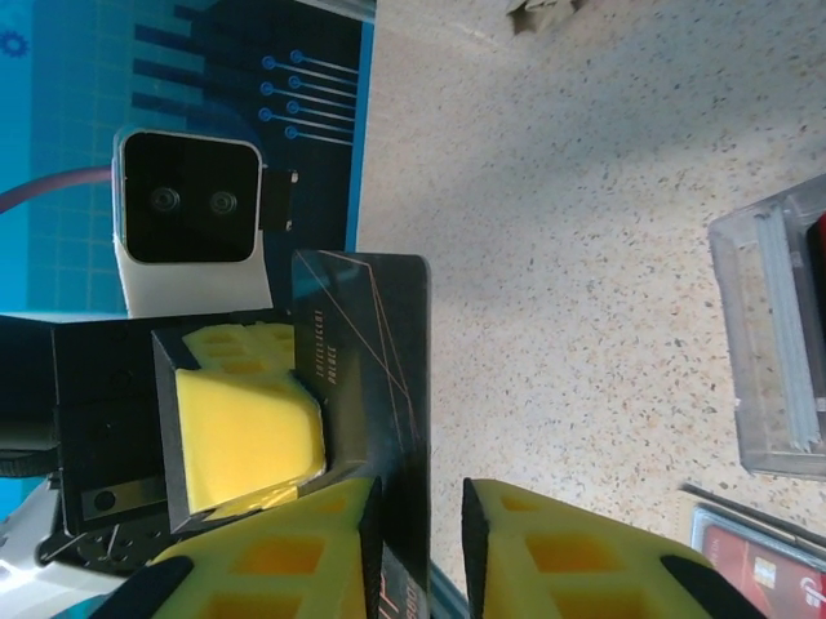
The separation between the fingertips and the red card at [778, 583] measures 21.3 cm.
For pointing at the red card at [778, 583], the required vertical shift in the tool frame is down.
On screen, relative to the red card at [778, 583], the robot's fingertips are higher.
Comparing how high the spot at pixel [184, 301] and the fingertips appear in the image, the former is higher.
